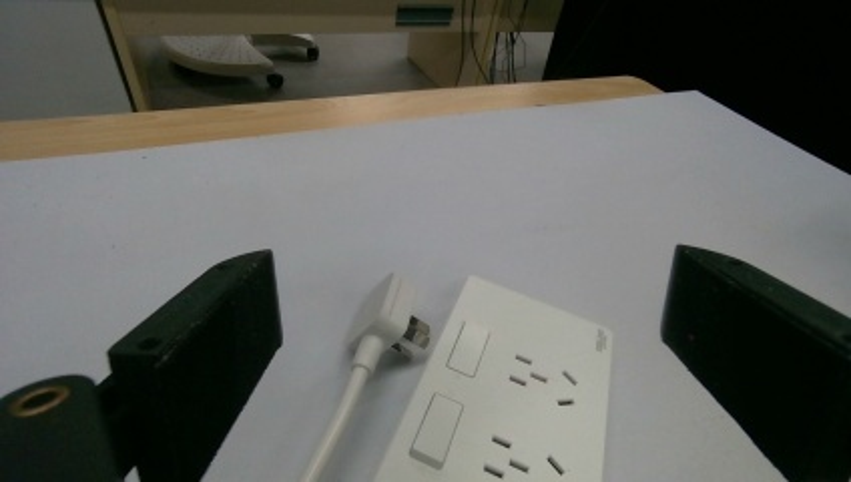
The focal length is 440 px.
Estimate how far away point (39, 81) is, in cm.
109.9
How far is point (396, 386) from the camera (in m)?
0.218
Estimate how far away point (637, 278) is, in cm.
30.4
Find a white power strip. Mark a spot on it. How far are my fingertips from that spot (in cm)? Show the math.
Where the fingertips would meet: at (462, 270), depth ≈ 11.4 cm
White power strip: at (506, 402), depth ≈ 19.3 cm
Ahead = object depth - fingertip depth = 19.3 - 11.4 = 7.9 cm
Right of the fingertips ≈ 2.6 cm
Down from the fingertips ≈ 6.4 cm
Distance = √(ahead² + right² + down²) = √(7.9² + 2.6² + 6.4²) = 10.5 cm
